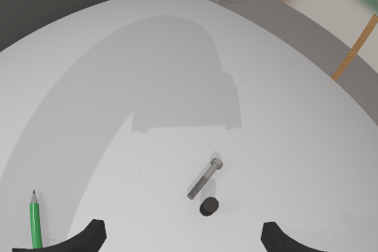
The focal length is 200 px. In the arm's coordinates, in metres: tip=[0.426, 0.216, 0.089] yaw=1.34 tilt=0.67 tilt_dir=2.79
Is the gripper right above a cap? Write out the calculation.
Cap: at (208, 206)
Where the gripper would land if it went straight down: (174, 243)
Gap right in the picture ≈ 0.032 m
Gap up in the picture ≈ 0.035 m
Picture right, in the arm's axes = (cos(yaw), sin(yaw)) = (cos(1.34), sin(1.34)) = (0.229, 0.973)
Picture up, in the arm's axes = (-sin(yaw), cos(yaw)) = (-0.973, 0.229)
Move = gap right · picture right + gap up · picture up = 0.032 · (0.229, 0.973) + 0.035 · (-0.973, 0.229) = (-0.027, 0.039) m
New position = tip + move = (0.426, 0.216) + (-0.027, 0.039) = (0.399, 0.255) m
Length of the move = √((-0.027)² + 0.039²) = 0.047 m
Lined up (within 0.02 m)? 0.047 ≥ 0.02, so no
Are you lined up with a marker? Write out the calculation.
Marker: at (35, 223)
Where the gripper would land if it went straight down: (174, 243)
Gap right in the picture ≈ -0.155 m
Gap up in the picture ≈ 0.003 m
Picture right, in the arm's axes = (cos(yaw), sin(yaw)) = (cos(1.34), sin(1.34)) = (0.229, 0.973)
Picture up, in the arm's axes = (-sin(yaw), cos(yaw)) = (-0.973, 0.229)
Move = gap right · picture right + gap up · picture up = -0.155 · (0.229, 0.973) + 0.003 · (-0.973, 0.229) = (-0.038, -0.150) m
New position = tip + move = (0.426, 0.216) + (-0.038, -0.150) = (0.388, 0.066) m
Length of the move = √((-0.038)² + (-0.150)²) = 0.155 m
Lined up (within 0.02 m)? 0.155 ≥ 0.02, so no
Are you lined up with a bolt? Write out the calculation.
Bolt: at (206, 178)
Where the gripper would land if it went straight down: (174, 243)
Gap right in the picture ≈ 0.033 m
Gap up in the picture ≈ 0.070 m
Picture right, in the arm's axes = (cos(yaw), sin(yaw)) = (cos(1.34), sin(1.34)) = (0.229, 0.973)
Picture up, in the arm's axes = (-sin(yaw), cos(yaw)) = (-0.973, 0.229)
Move = gap right · picture right + gap up · picture up = 0.033 · (0.229, 0.973) + 0.070 · (-0.973, 0.229) = (-0.061, 0.048) m
New position = tip + move = (0.426, 0.216) + (-0.061, 0.048) = (0.365, 0.264) m
Length of the move = √((-0.061)² + 0.048²) = 0.078 m
Lined up (within 0.02 m)? 0.078 ≥ 0.02, so no
